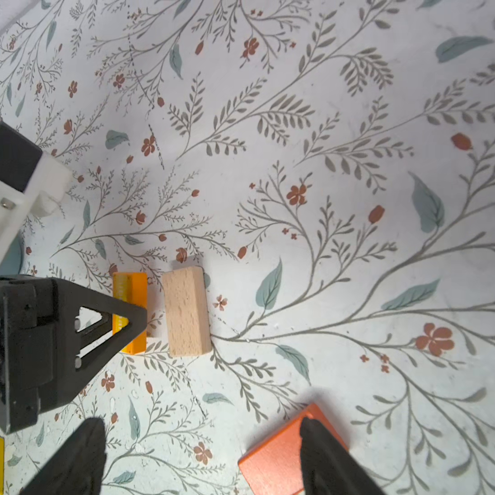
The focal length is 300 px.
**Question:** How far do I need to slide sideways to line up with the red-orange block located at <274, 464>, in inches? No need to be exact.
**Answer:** 2 inches to the right

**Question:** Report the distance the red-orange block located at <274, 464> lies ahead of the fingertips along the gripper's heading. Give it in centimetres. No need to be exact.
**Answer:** 5 centimetres

